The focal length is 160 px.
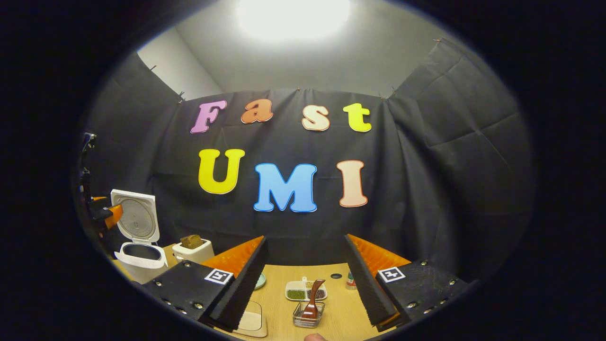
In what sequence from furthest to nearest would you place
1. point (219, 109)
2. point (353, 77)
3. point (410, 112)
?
point (353, 77)
point (219, 109)
point (410, 112)

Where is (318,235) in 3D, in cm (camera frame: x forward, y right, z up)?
(76.5, 8.1, -38.7)

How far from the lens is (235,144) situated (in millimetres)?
892

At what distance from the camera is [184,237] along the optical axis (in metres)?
0.46

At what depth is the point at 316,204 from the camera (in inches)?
32.05

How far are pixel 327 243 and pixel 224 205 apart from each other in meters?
0.64

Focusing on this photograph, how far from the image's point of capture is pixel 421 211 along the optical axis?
591 millimetres

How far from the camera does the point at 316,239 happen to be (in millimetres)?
759

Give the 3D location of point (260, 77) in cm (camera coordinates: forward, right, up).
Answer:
(210.1, -77.1, 190.6)

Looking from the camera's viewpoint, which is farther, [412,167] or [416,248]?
[412,167]

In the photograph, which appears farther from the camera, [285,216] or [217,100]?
[217,100]

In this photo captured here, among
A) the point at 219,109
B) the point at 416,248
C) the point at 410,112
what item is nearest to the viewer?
the point at 416,248

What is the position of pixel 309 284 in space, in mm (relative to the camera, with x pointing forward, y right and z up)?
(464, 22, -521)

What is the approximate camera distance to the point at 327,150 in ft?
3.01

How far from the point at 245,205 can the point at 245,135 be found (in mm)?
501

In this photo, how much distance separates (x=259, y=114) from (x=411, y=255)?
1372 mm

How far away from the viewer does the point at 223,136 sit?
2.941ft

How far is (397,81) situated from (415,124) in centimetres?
200.8

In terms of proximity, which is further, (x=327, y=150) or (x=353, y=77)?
(x=353, y=77)

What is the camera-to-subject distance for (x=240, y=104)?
0.97 meters

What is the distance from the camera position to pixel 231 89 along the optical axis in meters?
2.30

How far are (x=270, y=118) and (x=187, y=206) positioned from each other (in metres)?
0.88

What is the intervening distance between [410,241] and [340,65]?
8.543ft
